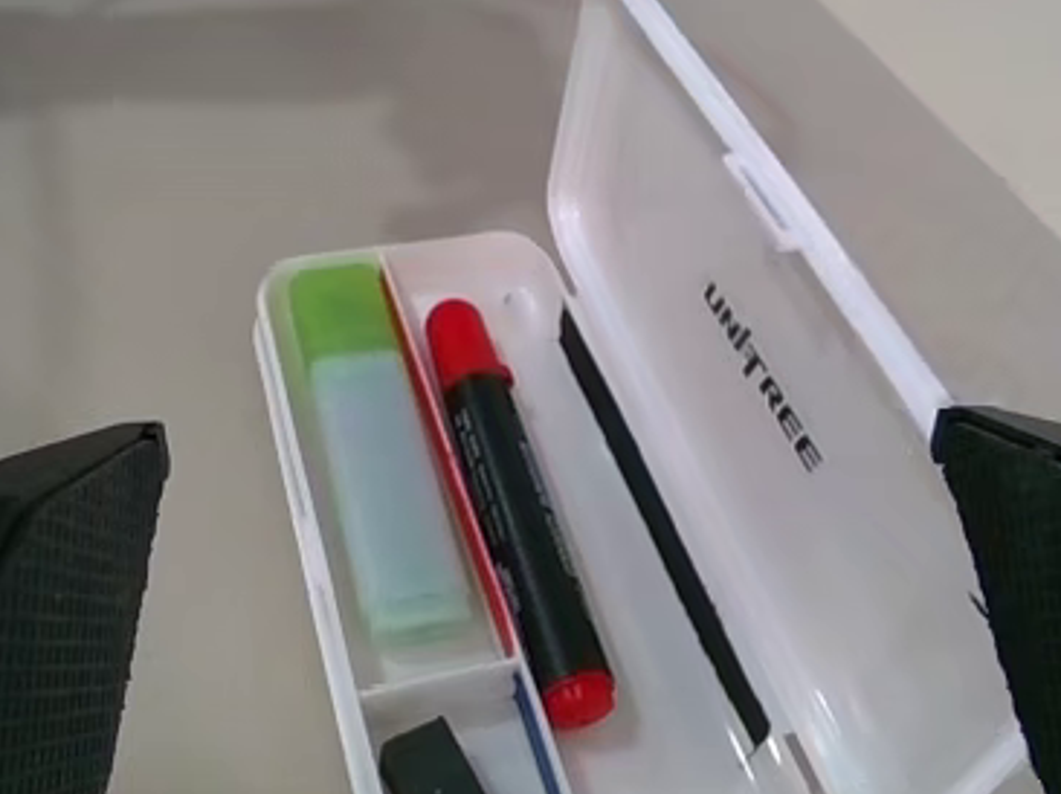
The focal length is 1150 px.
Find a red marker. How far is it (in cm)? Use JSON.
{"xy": [505, 485], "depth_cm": 28.1}
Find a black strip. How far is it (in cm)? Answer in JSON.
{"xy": [679, 566], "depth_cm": 27.8}
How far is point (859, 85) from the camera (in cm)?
45.7
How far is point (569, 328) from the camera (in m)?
0.328
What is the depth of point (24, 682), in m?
0.070
